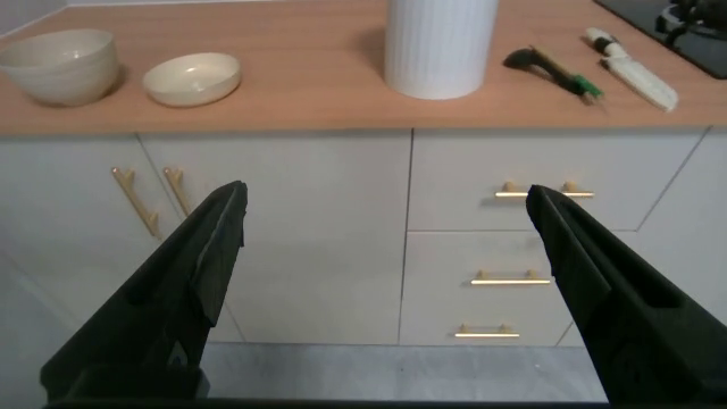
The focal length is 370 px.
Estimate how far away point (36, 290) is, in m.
0.789
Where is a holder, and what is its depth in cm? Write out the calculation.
Location: (441, 51)
Endpoints: (385, 49), (489, 49)
Apparent size = 489 − 385 = 104 px
Actual size ≈ 13.1 cm
Depth = focal length × actual size ÷ apparent size = 370 × 13.1 ÷ 104 = 46.6 cm
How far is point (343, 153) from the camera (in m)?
0.512
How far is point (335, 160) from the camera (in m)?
0.521
